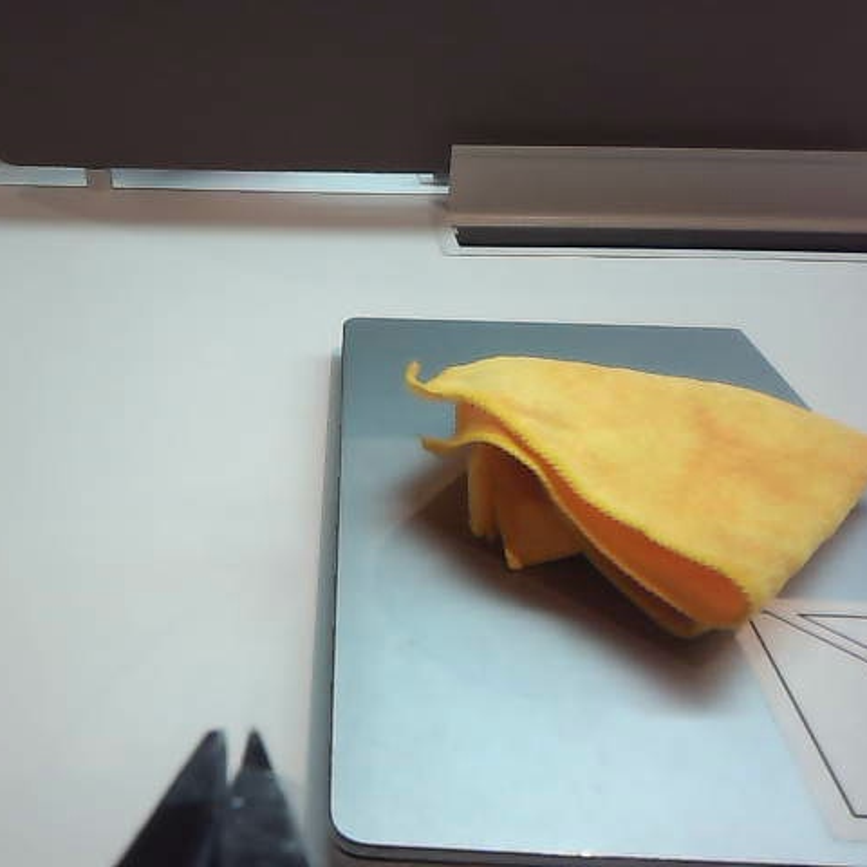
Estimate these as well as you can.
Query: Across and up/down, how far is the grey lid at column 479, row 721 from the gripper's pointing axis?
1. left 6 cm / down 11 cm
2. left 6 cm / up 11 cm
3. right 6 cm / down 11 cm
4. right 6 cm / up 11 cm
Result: 3. right 6 cm / down 11 cm
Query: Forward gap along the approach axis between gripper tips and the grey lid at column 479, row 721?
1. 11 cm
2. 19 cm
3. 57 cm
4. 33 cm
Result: 1. 11 cm
